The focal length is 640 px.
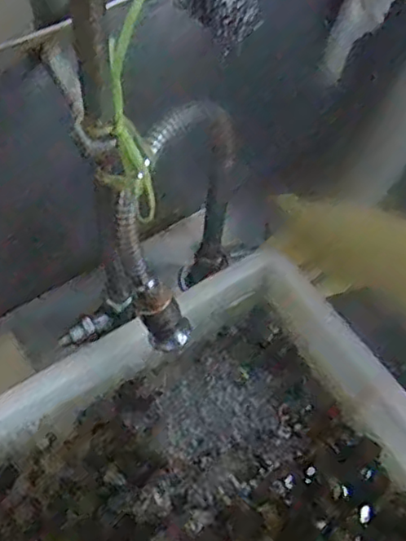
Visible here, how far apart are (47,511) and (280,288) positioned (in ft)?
0.826

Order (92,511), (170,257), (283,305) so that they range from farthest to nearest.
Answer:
1. (170,257)
2. (283,305)
3. (92,511)

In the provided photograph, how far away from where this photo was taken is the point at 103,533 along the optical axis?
0.481 m

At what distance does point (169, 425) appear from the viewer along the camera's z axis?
1.673 ft

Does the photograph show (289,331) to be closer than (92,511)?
No

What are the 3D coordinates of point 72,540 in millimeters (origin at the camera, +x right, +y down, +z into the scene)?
(-98, 200, 477)

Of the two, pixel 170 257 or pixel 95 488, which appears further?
pixel 170 257

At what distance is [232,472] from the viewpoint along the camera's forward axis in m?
0.503

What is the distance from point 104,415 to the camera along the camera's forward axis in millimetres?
507

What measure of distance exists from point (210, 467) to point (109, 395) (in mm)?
96

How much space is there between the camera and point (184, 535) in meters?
0.485

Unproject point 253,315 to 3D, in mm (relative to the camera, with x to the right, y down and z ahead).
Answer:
(42, 38, 546)

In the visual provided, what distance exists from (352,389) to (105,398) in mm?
196

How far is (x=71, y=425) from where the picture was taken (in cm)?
50.1

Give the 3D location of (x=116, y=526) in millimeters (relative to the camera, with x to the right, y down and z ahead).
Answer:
(-65, 191, 483)

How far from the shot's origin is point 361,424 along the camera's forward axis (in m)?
0.522

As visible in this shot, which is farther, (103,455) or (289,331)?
(289,331)

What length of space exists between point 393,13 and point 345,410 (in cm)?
31.3

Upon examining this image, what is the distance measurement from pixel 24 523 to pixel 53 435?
6.5 centimetres

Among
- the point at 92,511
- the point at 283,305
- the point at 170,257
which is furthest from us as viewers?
the point at 170,257

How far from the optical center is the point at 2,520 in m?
0.474

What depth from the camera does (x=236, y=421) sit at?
0.516 m

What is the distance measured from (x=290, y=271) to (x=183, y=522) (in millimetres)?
211
